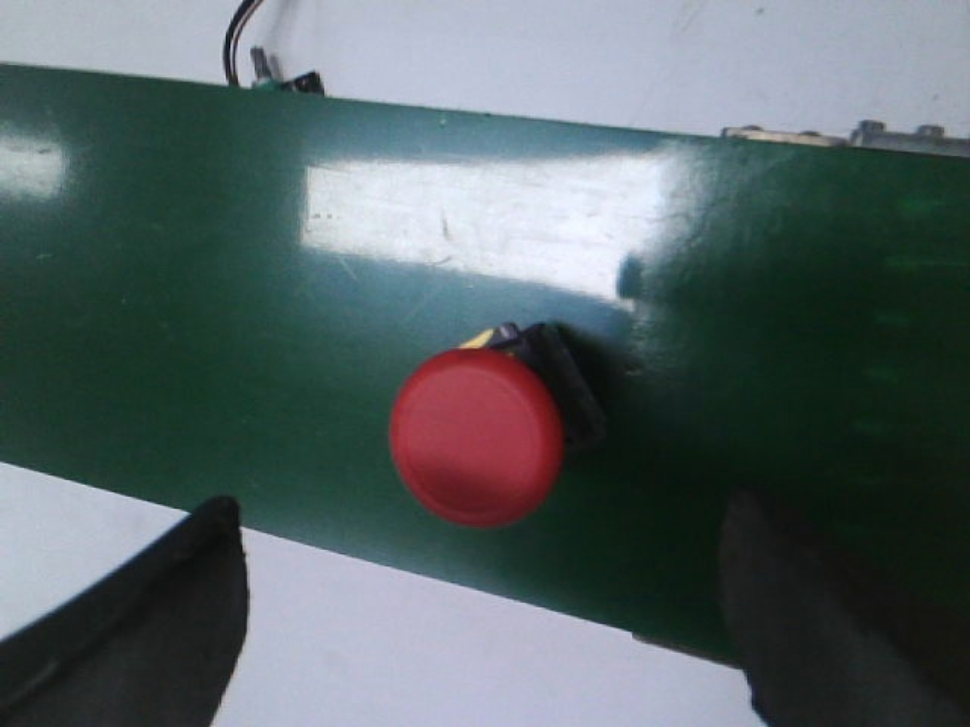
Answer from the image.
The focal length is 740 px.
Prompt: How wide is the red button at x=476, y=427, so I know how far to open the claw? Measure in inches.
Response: 1.5

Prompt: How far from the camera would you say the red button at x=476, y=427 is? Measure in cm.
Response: 16.2

